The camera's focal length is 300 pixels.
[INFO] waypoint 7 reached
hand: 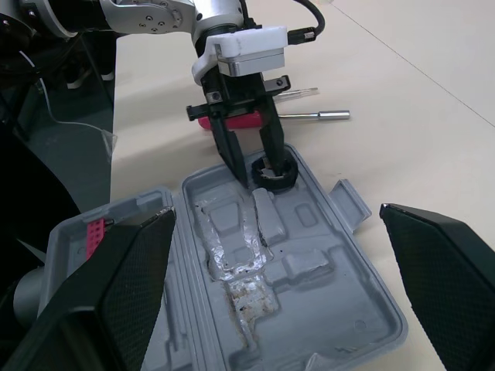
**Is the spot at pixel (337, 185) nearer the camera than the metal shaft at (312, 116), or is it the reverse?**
Closer: the spot at pixel (337, 185)

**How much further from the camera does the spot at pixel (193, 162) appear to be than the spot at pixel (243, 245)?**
The spot at pixel (193, 162) sits 9.1 cm further back.

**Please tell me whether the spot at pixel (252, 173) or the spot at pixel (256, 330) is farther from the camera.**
The spot at pixel (252, 173).

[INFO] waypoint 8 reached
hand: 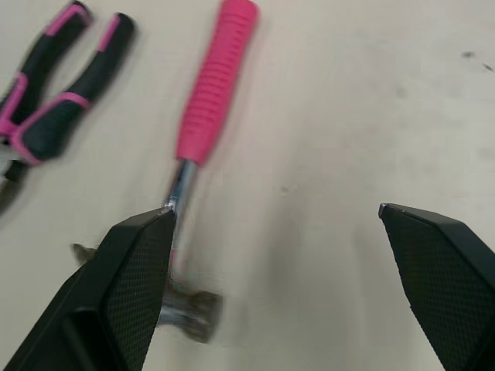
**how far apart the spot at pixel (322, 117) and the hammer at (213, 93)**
About 5.7 cm.

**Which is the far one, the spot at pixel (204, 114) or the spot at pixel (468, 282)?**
That would be the spot at pixel (204, 114).

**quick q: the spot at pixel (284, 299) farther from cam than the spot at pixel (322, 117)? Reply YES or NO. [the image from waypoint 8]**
NO

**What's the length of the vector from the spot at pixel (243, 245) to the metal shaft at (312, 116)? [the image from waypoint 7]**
I get 18.0 cm.

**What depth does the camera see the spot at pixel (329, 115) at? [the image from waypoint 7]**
It's roughly 34.7 cm from the lens.

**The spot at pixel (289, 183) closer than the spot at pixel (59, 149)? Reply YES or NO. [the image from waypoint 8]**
YES

